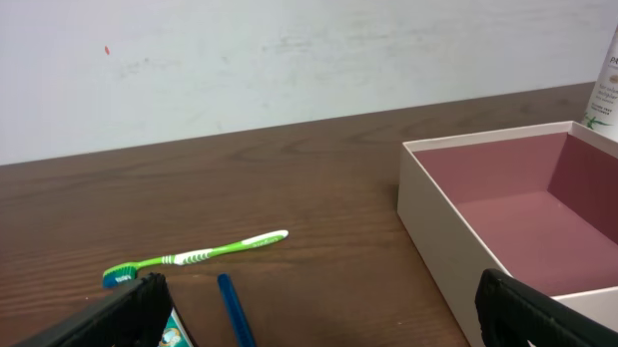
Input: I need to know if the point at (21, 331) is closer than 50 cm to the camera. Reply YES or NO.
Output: YES
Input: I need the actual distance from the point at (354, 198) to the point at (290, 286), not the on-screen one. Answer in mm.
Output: approx. 149 mm
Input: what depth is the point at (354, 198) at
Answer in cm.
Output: approx. 40.6 cm
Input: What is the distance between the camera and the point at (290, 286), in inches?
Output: approx. 11.8 in
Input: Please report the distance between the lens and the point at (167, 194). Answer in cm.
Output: approx. 44.8 cm
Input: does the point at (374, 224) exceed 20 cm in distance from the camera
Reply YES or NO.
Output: YES
